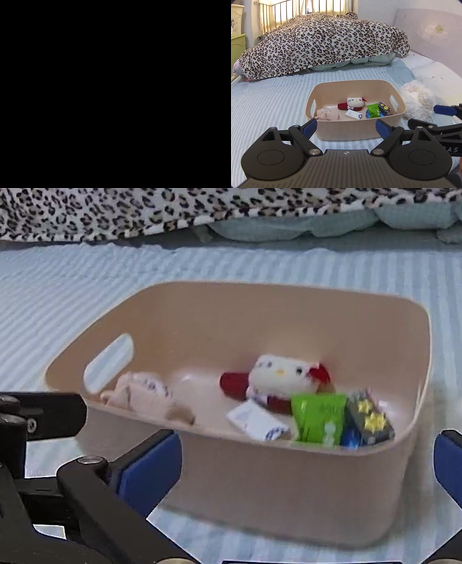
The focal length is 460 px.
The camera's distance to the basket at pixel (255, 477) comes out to 28.3 centimetres.
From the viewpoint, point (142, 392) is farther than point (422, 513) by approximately 7.6 centimetres.
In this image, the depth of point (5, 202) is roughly 88.6 centimetres.
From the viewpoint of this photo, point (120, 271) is 76.5 centimetres away.
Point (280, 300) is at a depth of 43.6 centimetres.
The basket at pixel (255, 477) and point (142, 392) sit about 15.7 centimetres from each other.
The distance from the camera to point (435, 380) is 44.3 centimetres.
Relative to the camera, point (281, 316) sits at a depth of 44.3 centimetres.
